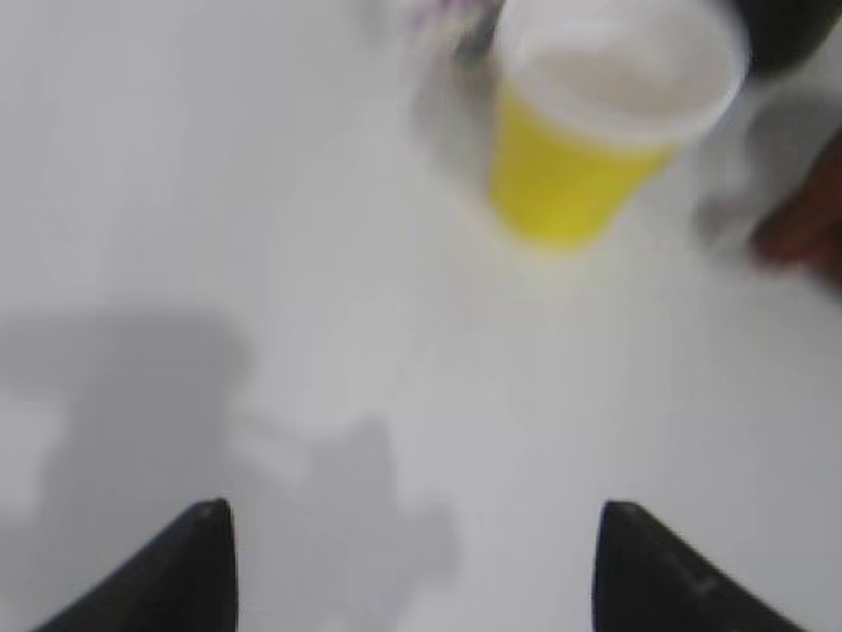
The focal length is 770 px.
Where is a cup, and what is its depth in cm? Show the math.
Location: (610, 82)
Edge pixels: (497, 123), (714, 123)
Apparent size = 714 - 497 = 217 px
Physical size ≈ 6.4 cm
Depth = focal length · physical size / apparent size = 770 · 6.4 / 217 = 22.7 cm
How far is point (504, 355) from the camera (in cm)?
27.6
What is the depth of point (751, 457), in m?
0.27
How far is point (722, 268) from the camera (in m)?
0.30
